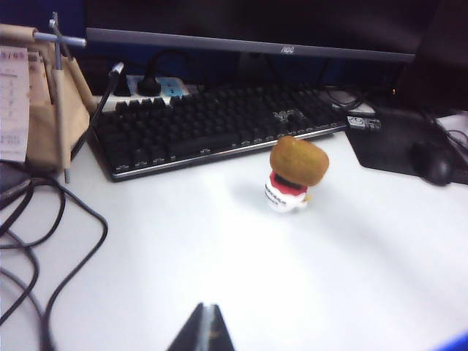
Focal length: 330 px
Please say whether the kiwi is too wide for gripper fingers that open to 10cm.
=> no
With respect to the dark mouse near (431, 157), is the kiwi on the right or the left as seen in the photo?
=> left
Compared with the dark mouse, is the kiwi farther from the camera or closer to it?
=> closer
